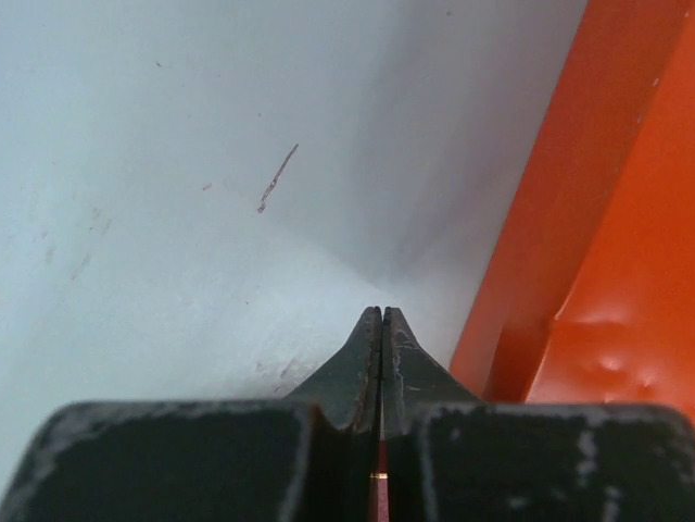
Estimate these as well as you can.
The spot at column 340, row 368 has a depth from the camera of 0.095 metres.
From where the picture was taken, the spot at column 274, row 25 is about 0.138 metres away.
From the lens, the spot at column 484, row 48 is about 0.133 metres away.
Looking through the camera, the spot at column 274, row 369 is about 0.174 metres away.
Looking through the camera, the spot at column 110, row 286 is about 0.169 metres away.
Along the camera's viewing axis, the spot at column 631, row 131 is 0.080 metres out.
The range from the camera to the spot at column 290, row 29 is 0.138 metres.
